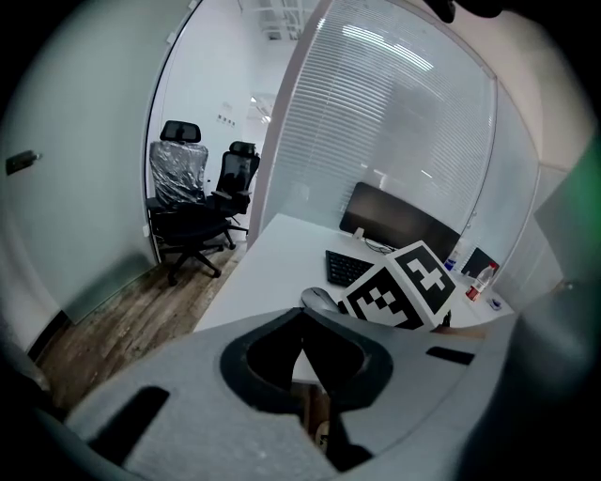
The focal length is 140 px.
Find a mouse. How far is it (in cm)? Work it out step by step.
Position in the image: (314, 298)
Edge pixels: (301, 296), (334, 300)
Apparent size = sqrt((334 - 301)^2 + (300 - 296)^2) = 33 px
Actual size: about 6.4 cm
Depth = focal length * actual size / apparent size = 140 * 6.4 / 33 = 27.2 cm
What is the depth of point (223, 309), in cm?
20.1
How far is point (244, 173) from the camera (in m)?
1.592
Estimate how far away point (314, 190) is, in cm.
62.9
